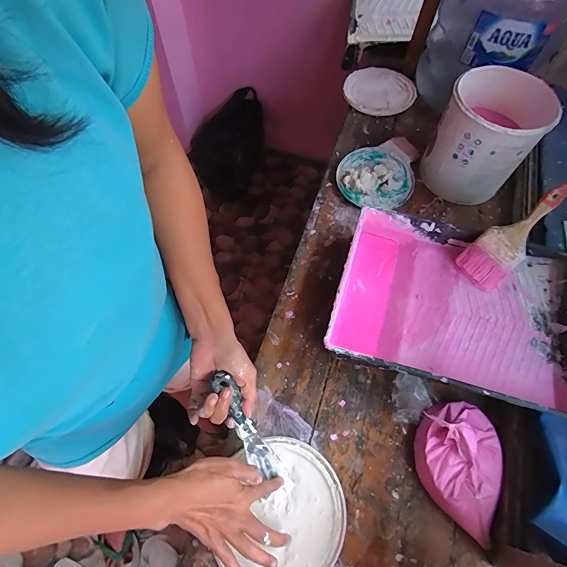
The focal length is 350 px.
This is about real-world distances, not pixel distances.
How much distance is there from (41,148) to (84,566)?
1.29 m

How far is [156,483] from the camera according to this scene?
357 millimetres

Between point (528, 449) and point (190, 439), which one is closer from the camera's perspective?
point (528, 449)

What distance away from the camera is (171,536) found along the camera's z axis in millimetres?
1034

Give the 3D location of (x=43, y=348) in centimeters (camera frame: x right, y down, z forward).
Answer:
(-14.1, 3.8, 20.5)

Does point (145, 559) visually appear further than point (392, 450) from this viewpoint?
Yes

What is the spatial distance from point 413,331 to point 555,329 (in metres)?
0.21

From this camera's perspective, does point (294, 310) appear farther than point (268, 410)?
Yes

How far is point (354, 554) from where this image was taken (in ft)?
1.49

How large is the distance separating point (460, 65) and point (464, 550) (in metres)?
0.86

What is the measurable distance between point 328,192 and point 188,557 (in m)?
0.65

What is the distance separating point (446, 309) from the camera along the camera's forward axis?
1.879ft

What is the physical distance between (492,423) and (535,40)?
2.262ft

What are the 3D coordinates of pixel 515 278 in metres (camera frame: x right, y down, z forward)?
(0.388, -0.009, 0.581)

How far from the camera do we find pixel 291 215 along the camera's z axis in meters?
1.60

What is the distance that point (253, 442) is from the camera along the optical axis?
1.489 ft

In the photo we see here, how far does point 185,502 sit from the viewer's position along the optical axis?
36.7 centimetres

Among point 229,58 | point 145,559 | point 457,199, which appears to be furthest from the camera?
point 229,58

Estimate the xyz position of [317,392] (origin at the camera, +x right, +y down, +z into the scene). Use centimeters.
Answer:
(5.3, 17.2, 54.7)

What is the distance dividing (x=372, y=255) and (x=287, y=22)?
1185 millimetres

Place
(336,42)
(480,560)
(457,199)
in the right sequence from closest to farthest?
(480,560)
(457,199)
(336,42)

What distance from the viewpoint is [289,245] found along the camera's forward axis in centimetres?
151.9

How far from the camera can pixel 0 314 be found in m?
0.18
